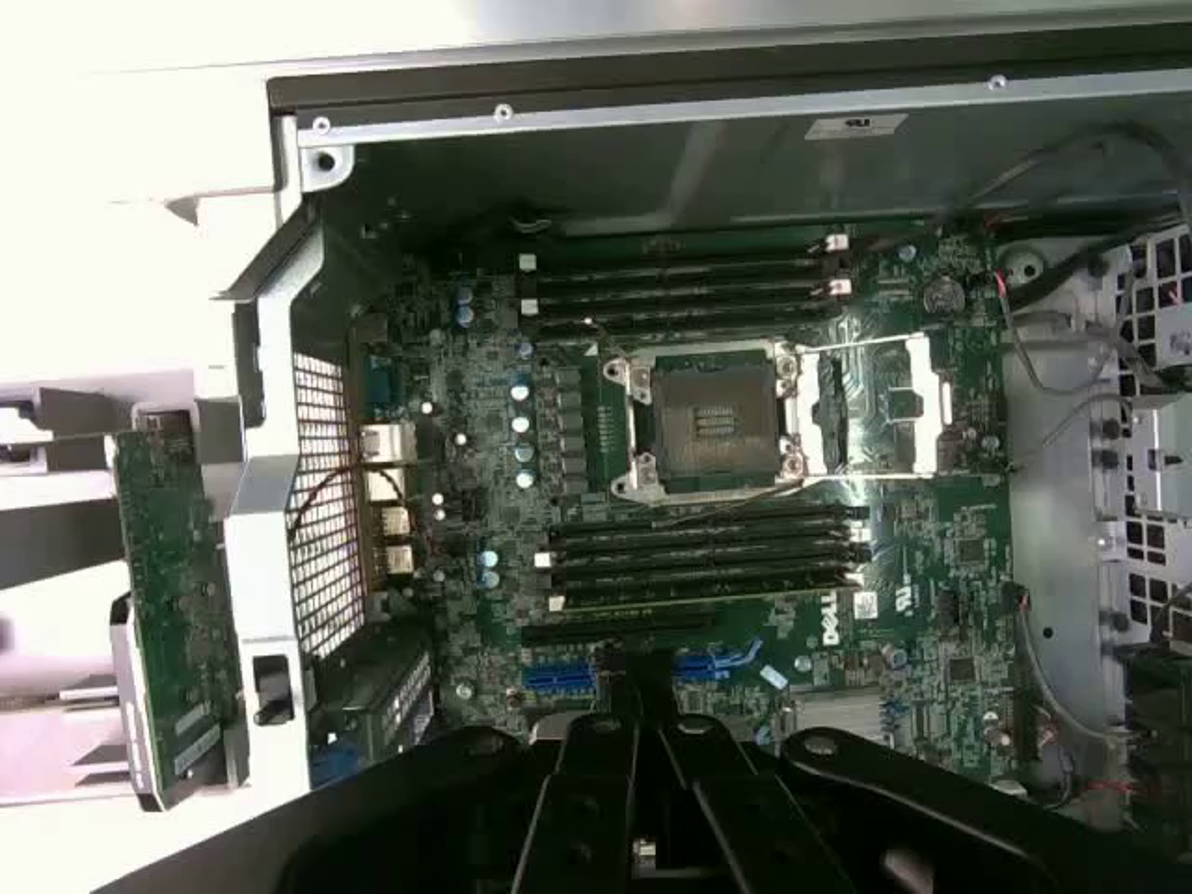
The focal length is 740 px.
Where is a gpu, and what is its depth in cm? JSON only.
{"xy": [177, 615], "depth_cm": 31.1}
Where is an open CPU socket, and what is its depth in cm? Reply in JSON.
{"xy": [708, 421], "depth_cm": 35.0}
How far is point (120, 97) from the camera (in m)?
0.199
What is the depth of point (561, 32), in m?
0.196
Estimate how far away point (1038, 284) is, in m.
0.368
